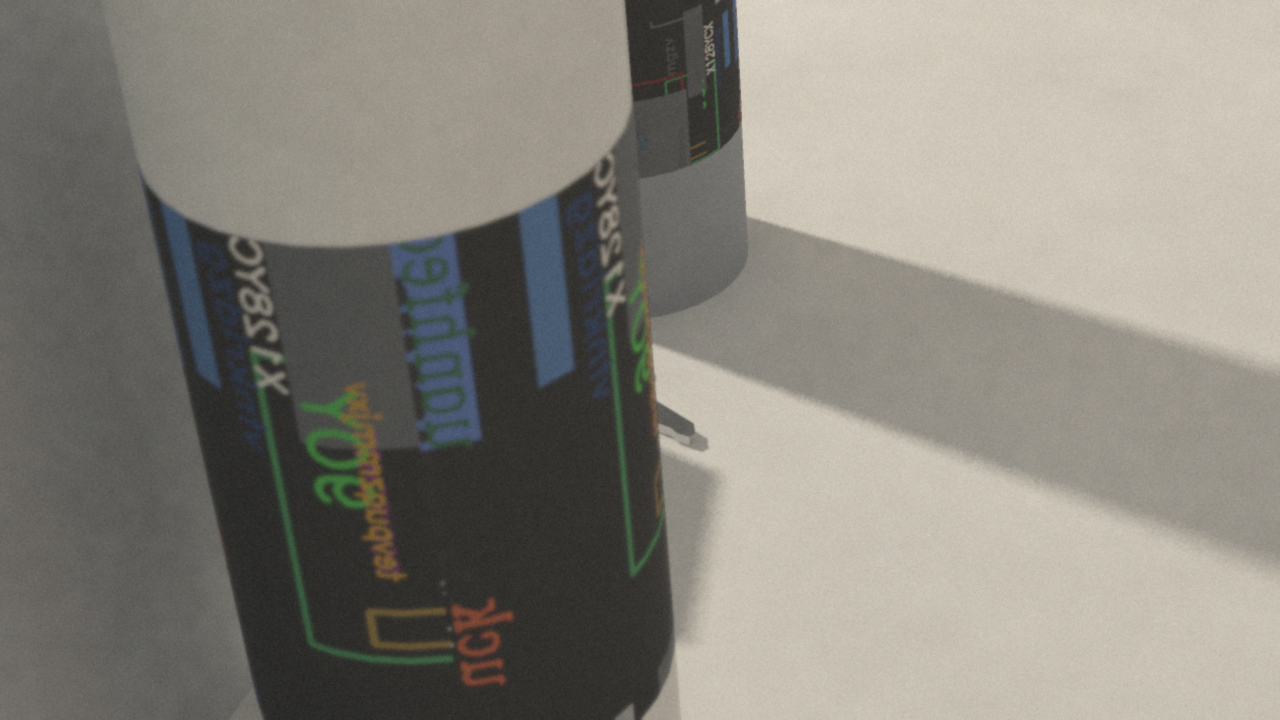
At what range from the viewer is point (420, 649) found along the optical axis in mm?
367

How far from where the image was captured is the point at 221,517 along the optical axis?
378 mm

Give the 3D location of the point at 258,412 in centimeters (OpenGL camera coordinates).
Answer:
(-5.7, -0.8, -34.8)

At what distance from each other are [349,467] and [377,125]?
59mm

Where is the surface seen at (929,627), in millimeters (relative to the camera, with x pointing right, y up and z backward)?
(59, -55, -473)

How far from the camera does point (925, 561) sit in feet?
1.61

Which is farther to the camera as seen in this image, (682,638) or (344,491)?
(682,638)

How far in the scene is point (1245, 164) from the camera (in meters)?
0.61

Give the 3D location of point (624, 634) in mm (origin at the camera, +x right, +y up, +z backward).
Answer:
(-3, -46, -386)

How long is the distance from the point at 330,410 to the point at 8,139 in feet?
0.24

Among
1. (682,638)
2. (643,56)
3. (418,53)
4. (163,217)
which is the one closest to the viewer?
(418,53)

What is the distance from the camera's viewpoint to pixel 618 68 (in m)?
0.34

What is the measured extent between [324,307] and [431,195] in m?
0.02

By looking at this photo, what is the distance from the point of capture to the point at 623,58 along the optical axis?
1.126 ft

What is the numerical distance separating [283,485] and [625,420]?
0.179ft

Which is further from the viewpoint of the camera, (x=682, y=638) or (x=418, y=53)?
(x=682, y=638)

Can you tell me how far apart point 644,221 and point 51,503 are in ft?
0.66

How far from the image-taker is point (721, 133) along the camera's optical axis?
55.7cm

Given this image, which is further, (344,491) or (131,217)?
(131,217)

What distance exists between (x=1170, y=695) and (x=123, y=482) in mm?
205

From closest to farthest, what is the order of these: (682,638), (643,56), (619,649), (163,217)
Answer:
(163,217) → (619,649) → (682,638) → (643,56)

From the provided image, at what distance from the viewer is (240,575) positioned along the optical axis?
1.249 ft

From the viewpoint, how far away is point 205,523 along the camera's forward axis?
1.457 feet
